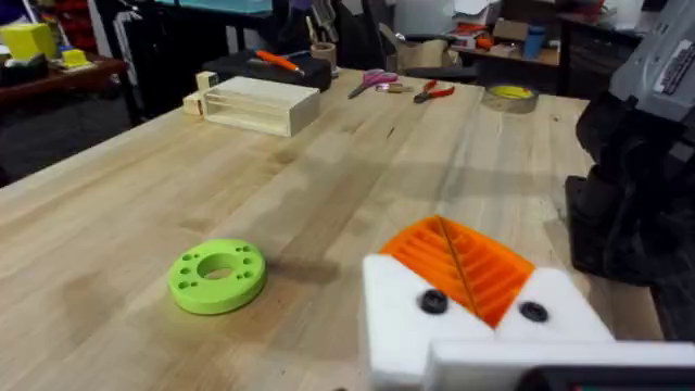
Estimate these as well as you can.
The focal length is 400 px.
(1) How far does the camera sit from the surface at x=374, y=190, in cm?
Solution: I'd say 53.4 centimetres.
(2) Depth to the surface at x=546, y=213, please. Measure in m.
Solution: 0.492 metres.
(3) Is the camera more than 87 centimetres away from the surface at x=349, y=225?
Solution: No.
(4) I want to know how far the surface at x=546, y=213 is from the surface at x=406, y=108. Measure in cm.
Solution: Somewhere around 38.6 centimetres.
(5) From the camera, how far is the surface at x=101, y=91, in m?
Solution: Looks like 3.377 metres.
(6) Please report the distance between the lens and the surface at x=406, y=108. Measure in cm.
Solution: Close to 79.5 centimetres.
